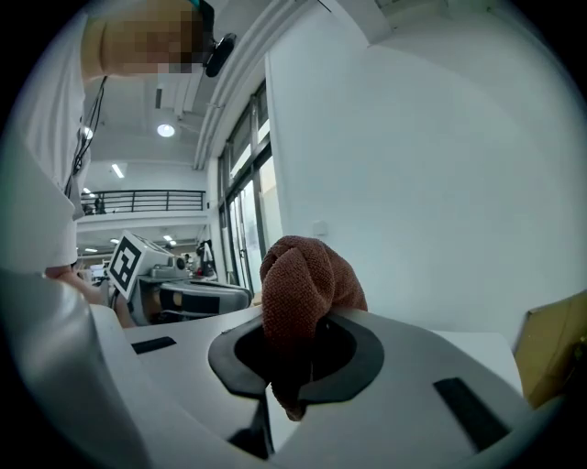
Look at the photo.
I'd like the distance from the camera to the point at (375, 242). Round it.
Close to 62 cm.
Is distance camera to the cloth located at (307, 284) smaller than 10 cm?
Yes.
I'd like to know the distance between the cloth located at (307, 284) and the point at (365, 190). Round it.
71 cm
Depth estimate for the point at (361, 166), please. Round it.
64 cm from the camera.
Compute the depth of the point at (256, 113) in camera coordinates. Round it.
Maybe 232 cm.
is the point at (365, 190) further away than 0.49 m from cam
Yes.
